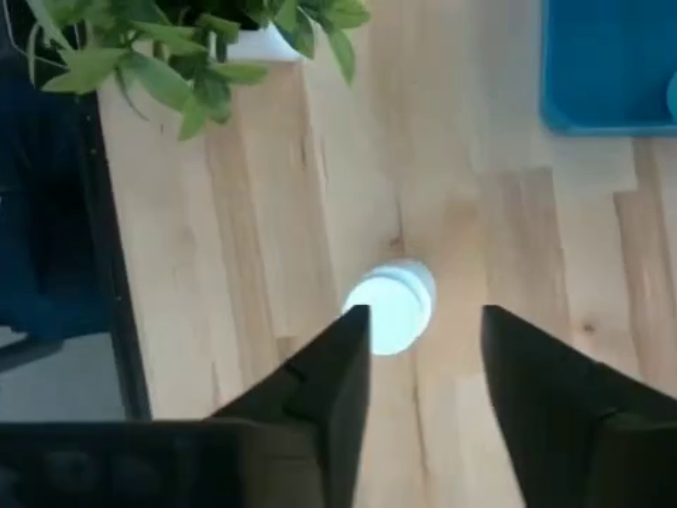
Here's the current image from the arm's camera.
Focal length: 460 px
How far laterally do the gripper fingers have to travel to be aligned with the plant in centimeters?
left 10
Forward distance along the tool axis, fingertips to the plant in centimeters? Number only.
9
vertical gripper-frame offset to the plant in centimeters?
up 7
